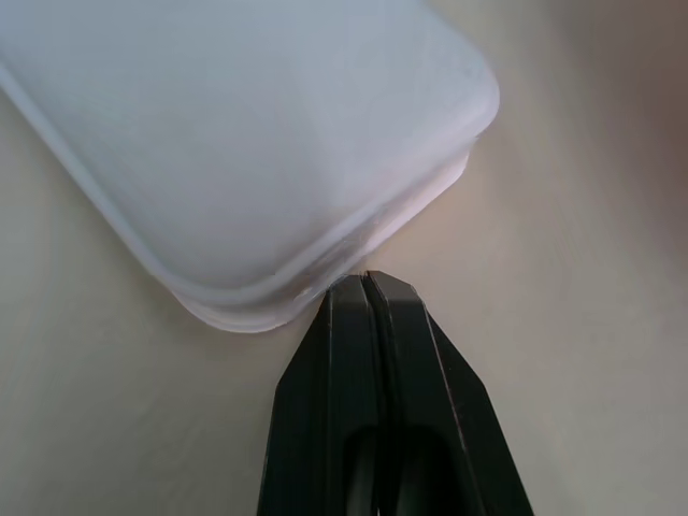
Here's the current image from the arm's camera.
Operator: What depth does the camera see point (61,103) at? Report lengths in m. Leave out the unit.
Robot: 0.090
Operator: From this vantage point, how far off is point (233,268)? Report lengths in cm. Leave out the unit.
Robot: 7.4
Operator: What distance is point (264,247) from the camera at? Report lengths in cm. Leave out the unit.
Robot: 7.6
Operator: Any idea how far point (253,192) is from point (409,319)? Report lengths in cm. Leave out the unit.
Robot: 3.7
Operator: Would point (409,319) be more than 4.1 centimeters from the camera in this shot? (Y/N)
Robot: Y
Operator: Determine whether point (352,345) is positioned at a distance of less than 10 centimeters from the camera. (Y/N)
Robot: Y
